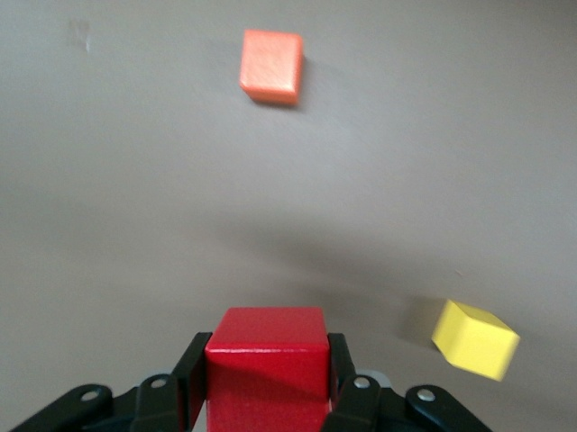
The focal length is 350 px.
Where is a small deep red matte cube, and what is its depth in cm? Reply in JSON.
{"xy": [267, 353], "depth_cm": 13.5}
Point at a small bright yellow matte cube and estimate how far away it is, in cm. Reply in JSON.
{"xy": [473, 339], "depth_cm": 32.5}
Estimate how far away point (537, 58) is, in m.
0.331
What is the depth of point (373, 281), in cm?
37.3
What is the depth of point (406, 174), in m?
0.355
